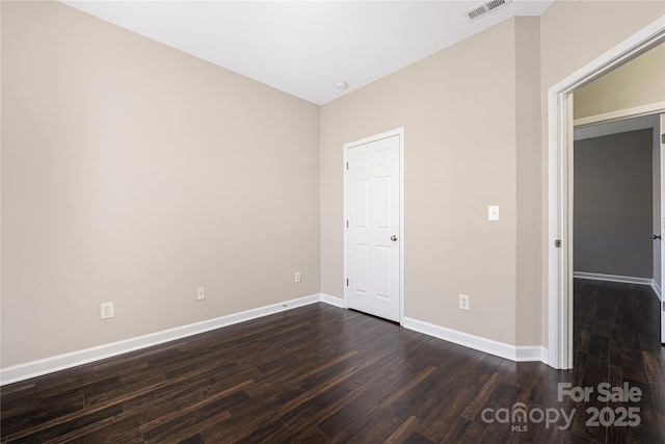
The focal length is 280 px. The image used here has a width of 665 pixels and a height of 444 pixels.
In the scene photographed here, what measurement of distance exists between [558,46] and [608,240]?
513 centimetres

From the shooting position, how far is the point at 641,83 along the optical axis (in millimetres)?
2533

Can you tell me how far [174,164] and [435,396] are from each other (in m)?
2.94

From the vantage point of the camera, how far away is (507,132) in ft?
7.73

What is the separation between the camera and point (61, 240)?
2.19 m

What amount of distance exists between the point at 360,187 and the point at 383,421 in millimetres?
2536

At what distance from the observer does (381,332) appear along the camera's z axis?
2930 mm

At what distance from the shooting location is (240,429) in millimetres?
1554

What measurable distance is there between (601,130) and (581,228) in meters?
1.89

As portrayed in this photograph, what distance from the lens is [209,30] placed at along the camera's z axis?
2.50 meters

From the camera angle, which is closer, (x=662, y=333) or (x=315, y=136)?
(x=662, y=333)

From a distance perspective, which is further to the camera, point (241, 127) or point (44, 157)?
point (241, 127)

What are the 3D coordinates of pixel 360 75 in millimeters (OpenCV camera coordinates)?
(319, -1696, 3268)

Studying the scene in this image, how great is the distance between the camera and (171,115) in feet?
9.00

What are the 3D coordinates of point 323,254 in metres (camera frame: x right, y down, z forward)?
(-0.13, 0.47, 4.08)

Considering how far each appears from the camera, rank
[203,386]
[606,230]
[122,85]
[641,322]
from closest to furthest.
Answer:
1. [203,386]
2. [122,85]
3. [641,322]
4. [606,230]

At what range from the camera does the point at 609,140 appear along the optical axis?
17.6 ft

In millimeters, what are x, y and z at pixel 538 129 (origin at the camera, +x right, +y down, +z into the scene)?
(1677, -752, 2295)

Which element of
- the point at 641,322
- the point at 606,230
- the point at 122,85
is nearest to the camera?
the point at 122,85

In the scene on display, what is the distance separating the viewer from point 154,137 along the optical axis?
263cm

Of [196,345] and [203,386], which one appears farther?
[196,345]

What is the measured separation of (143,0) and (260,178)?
1.82m

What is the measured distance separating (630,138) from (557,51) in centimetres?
485
